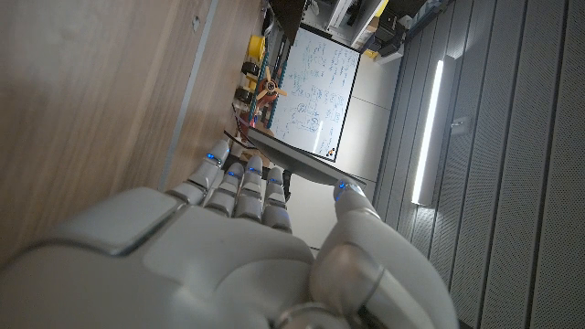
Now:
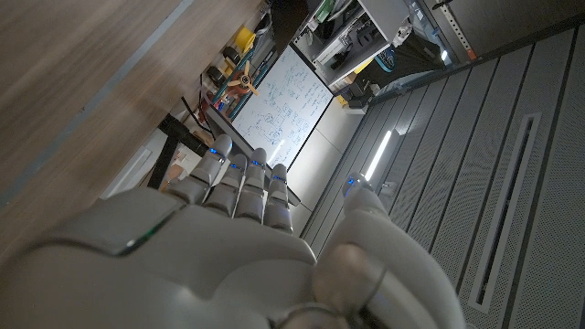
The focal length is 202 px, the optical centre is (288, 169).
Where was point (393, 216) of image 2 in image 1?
[477, 155]
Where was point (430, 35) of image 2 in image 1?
out of view
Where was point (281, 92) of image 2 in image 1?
[304, 77]
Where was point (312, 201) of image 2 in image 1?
[371, 170]
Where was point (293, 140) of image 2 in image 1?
[333, 118]
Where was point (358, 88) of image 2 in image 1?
[386, 30]
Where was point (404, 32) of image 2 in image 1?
out of view
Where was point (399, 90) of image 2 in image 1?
[438, 7]
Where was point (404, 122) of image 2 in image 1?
[456, 41]
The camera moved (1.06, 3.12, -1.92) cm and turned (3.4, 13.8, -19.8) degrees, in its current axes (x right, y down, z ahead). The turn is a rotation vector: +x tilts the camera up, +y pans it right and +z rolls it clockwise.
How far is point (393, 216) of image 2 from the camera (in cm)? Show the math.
Match in image 1: (477, 155)
Lens distortion: small
Corrected for the turn = (477, 155) rotated by (-3.4, -13.8, 19.8) degrees = (396, 215)
Disparity in x = 396 - 393 = 3 px, too small to triangulate
Estimated depth ≈ 171.7 cm
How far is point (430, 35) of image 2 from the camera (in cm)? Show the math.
Match in image 1: out of view, so can't triangulate
Estimated depth ≈ 208.1 cm
